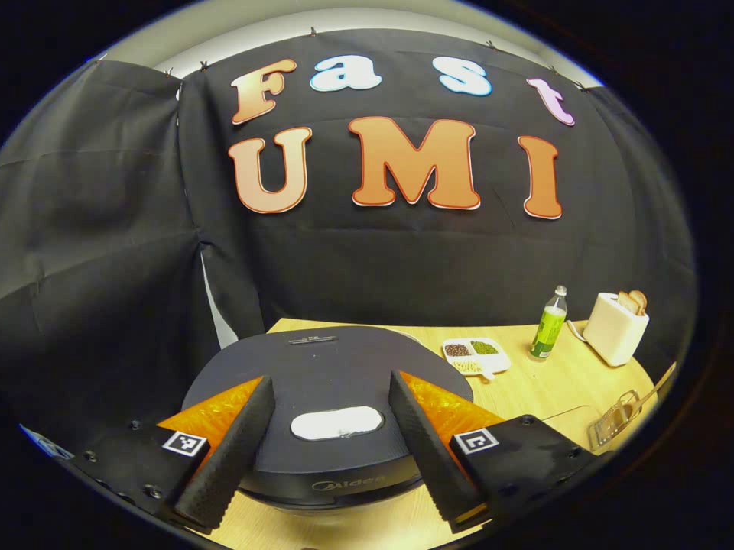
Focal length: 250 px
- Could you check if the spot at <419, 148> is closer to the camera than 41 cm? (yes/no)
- No
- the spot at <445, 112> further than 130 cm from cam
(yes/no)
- No
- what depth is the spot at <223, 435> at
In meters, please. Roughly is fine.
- 0.07 m
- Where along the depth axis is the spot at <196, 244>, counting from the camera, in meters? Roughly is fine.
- 0.77 m
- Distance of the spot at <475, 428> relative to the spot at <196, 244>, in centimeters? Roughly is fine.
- 101 cm
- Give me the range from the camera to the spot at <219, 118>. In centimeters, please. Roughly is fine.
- 62 cm
